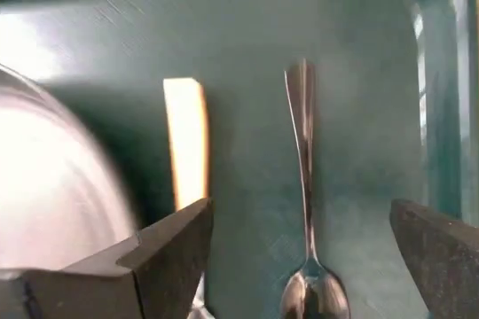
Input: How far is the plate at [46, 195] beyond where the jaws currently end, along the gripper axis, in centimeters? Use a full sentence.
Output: Ignoring sideways offset, the plate at [46, 195] is ahead of the fingertips along the gripper's pointing direction by 6.5cm.
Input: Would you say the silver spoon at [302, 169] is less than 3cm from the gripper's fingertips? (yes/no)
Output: no
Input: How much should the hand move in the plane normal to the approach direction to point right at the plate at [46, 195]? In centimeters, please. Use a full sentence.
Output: In the gripper's own frame, pointing the fingers straight at the plate at [46, 195] calls for a shift of 15.8cm to the left and 2.6cm down.
